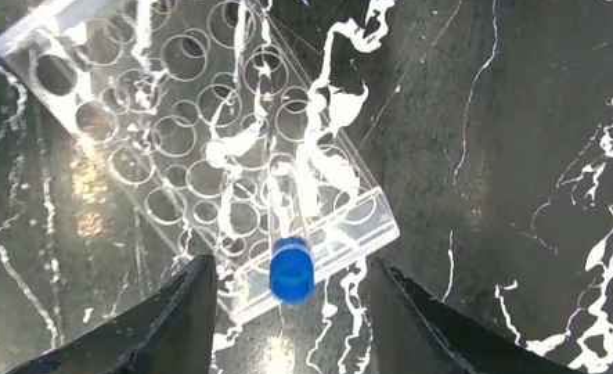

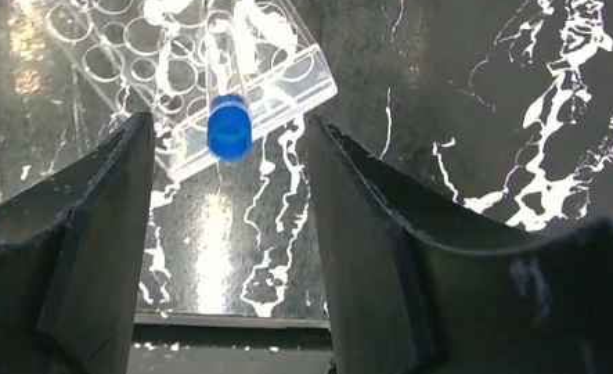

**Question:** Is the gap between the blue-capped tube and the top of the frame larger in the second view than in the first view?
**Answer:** no

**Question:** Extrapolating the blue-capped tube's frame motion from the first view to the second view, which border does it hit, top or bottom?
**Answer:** top

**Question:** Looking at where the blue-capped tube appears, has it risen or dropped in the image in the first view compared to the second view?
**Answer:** dropped

